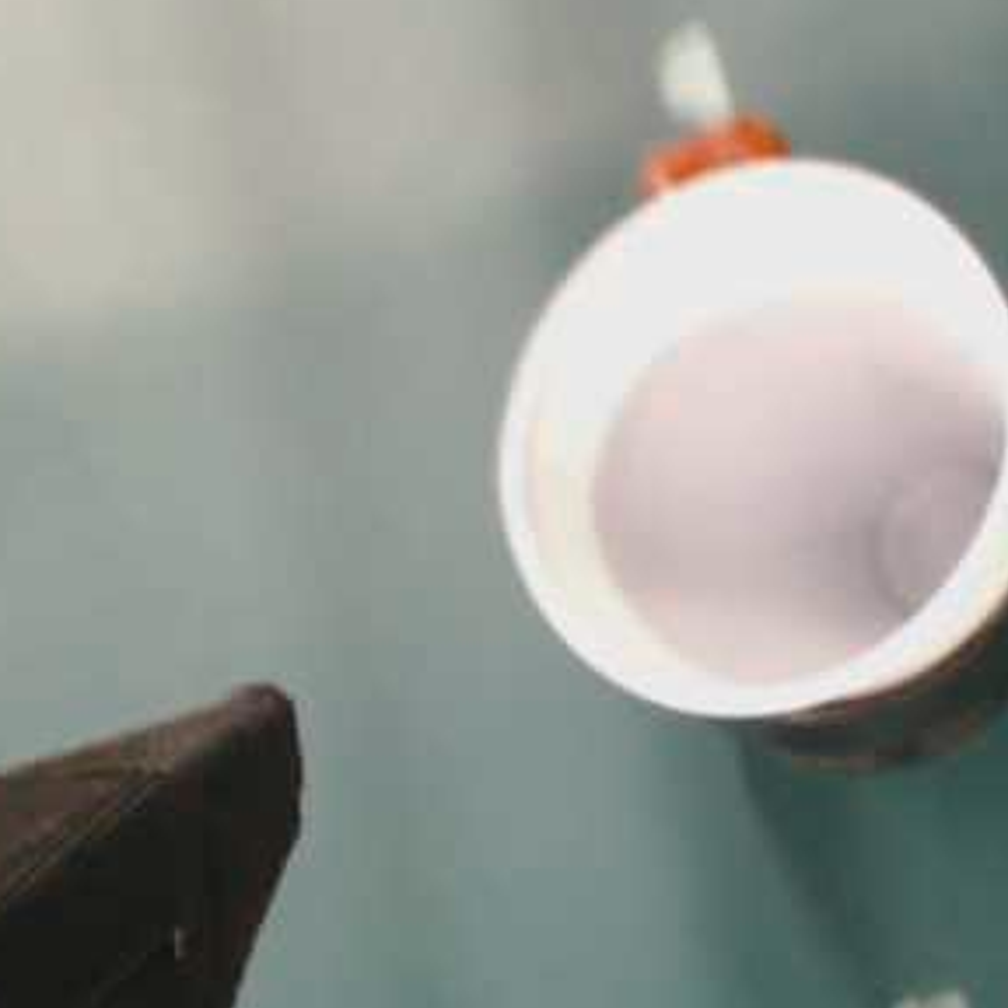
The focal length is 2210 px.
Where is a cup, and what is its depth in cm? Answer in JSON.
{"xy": [778, 467], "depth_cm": 35.4}
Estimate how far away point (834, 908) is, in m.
0.387
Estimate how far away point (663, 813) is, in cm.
39.7
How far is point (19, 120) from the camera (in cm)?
45.7
